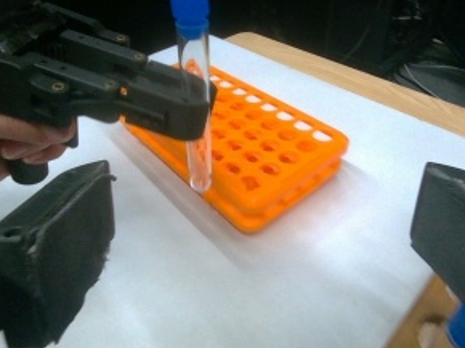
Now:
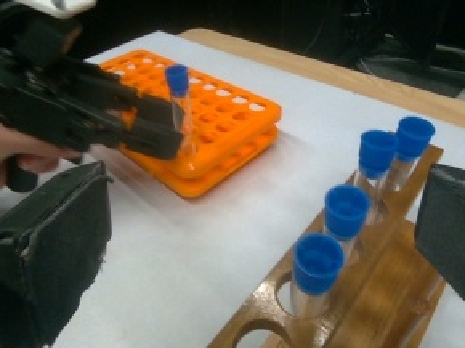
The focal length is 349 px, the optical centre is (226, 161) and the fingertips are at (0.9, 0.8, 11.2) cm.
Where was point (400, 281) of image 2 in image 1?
out of view
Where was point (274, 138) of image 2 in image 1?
[337, 169]
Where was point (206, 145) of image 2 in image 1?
[269, 178]
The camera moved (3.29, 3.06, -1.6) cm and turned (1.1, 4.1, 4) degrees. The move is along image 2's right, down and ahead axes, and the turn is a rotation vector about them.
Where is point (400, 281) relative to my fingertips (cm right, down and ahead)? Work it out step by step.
In image 1: out of view, so can't triangulate
Estimated depth ~ 22.1 cm
Right of the camera = (x - centre x) * depth / focal length = (400 - 226) * 22.1 / 349 = 11.0 cm
Down from the camera = (y - centre y) * depth / focal length = (281 - 161) * 22.1 / 349 = 7.6 cm
From the fingertips = (right, down, depth) - fingertips = (11.0, 7.6, 22.1) - (0.9, 0.8, 11.2) = (10.1, 6.8, 10.9) cm
Between the fingers? no
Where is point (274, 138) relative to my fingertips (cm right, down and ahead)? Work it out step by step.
In image 1: (337, 169)
Lens distortion: small
Corrected for the turn = (337, 169) rotated by (-1.1, -4.1, -4) degrees = (311, 169)
Parallax in x = 311 - 274 = 37 px
Pixels from centre = 311 - 226 = 85 px
Depth = (focal length * move right - pixels from centre * move ahead) / parallax = (349 * 3.29 - 85 * (-1.6)) / 37 = (1148.21 - (-136)) / 37 = 1284.21 / 37 = 34.7 cm
Right of the camera = (x - centre x) * depth / focal length = (274 - 226) * 34.7 / 349 = 4.8 cm
Down from the camera = (y - centre y) * depth / focal length = (138 - 161) * 34.7 / 349 = -2.3 cm
From the fingertips = (right, down, depth) - fingertips = (4.8, -2.3, 34.7) - (0.9, 0.8, 11.2) = (3.9, -3.1, 23.5) cm
Between the fingers? no
